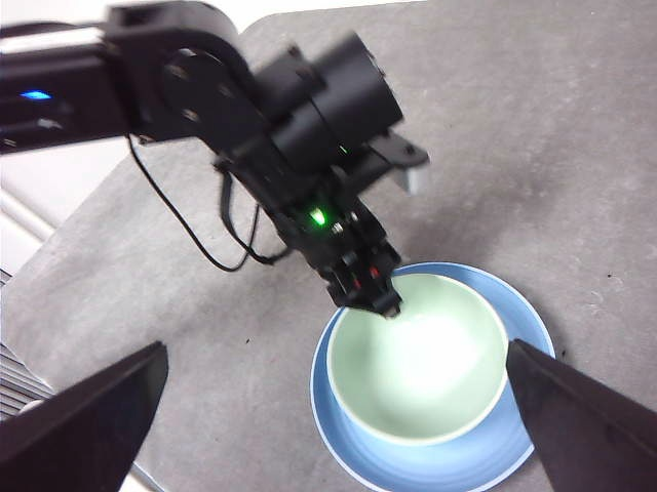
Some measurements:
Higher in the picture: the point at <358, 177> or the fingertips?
The point at <358, 177> is higher in the picture.
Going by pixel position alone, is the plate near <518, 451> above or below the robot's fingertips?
The plate near <518, 451> appears below the robot's fingertips in the photo.
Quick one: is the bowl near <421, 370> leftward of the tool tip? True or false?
False
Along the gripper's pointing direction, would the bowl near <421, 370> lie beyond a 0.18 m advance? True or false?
True
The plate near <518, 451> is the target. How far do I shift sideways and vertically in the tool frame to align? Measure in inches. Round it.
Move 5 in right and 7 in down.
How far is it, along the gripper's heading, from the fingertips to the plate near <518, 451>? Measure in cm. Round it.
Around 15 cm to go.
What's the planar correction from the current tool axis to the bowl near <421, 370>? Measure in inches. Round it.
It's 3 in right and 7 in down.
